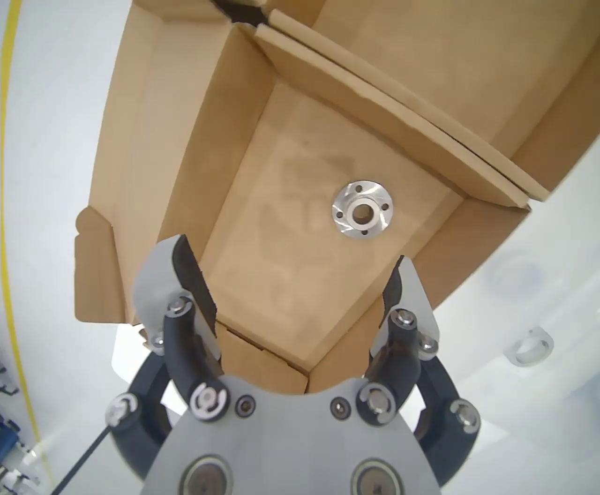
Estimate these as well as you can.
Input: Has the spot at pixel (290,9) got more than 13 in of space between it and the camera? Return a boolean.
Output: false
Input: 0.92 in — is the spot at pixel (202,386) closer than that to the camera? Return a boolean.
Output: false
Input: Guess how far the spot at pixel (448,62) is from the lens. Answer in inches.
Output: 6.5 in.
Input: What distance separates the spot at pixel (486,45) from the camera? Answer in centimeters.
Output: Roughly 15.5 cm.
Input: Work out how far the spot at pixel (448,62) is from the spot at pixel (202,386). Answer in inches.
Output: It's about 10.3 in.
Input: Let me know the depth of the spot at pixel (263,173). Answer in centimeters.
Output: About 22.5 cm.
